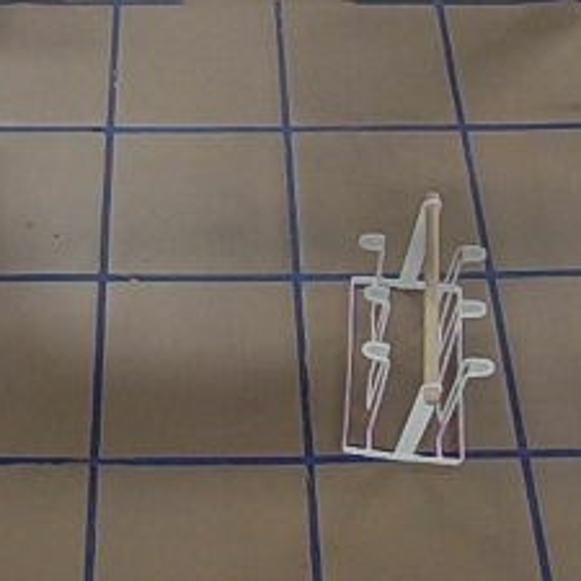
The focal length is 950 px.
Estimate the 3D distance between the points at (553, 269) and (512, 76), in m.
0.325
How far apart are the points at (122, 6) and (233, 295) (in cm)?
52.7
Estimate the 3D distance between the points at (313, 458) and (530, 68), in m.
0.683
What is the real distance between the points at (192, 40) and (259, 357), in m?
0.525
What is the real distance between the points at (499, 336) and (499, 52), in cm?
46.8
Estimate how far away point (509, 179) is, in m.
1.254
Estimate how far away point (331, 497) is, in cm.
104.1
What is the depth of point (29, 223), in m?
1.224
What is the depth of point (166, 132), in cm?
129.7
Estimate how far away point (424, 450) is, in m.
1.062
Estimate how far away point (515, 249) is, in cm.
119.8
